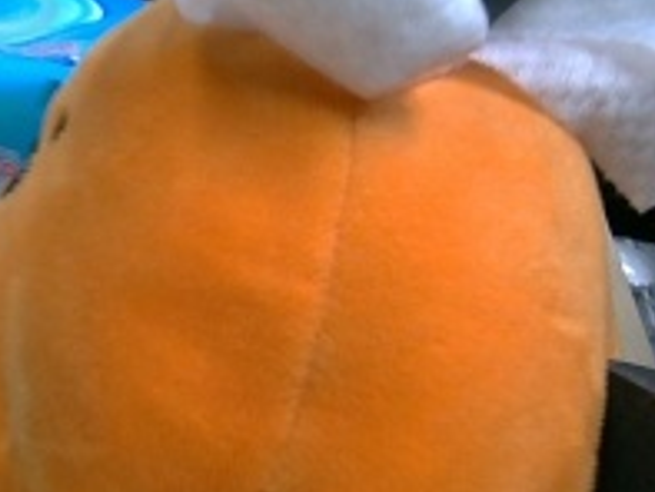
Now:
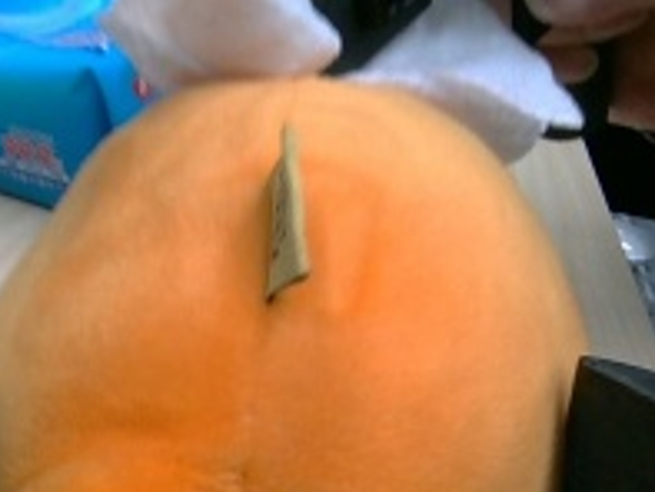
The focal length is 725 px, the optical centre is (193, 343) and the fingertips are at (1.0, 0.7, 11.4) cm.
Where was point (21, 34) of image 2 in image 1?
out of view
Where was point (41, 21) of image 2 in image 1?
[12, 30]
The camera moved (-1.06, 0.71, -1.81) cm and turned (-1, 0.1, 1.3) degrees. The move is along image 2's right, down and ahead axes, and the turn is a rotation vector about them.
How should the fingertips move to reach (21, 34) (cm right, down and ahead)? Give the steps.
Match in image 1: out of view, so can't triangulate
Estimated depth ≈ 27.4 cm
Right of the camera = (x - centre x) · depth / focal length = (21 - 193) · 27.4 / 725 = -6.5 cm
Down from the camera = (y - centre y) · depth / focal length = (34 - 343) · 27.4 / 725 = -11.7 cm
Offset = (right, down, depth) - fingertips = (-6.5, -11.7, 27.4) - (1.0, 0.7, 11.4) = (-7.5, -12.4, 16.0) cm
If I closed now, would that point be between the fingertips? no
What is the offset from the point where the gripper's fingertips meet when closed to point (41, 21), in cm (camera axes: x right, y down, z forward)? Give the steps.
Match in image 1: (12, 30)
Lens distortion: small
Without the rotation = (12, 30) rotated by (1, -0.1, -1.3) degrees = (2, 19)
Shift in x = 2 - 41 = -39 px
Pixels from centre = 2 - 193 = -191 px
Depth = (focal length · move right - pixels from centre · move ahead) / shift = (725 · (-1.06) - (-191) · (-1.81)) / (-39) = (-768.5 - 345.71) / (-39) = -1114.21 / (-39) = 28.6 cm
Right of the camera = (x - centre x) · depth / focal length = (41 - 193) · 28.6 / 725 = -6.0 cm
Down from the camera = (y - centre y) · depth / focal length = (21 - 343) · 28.6 / 725 = -12.7 cm
Offset = (right, down, depth) - fingertips = (-6.0, -12.7, 28.6) - (1.0, 0.7, 11.4) = (-7.0, -13.4, 17.2) cm
If I closed now, would that point be between the fingertips? no
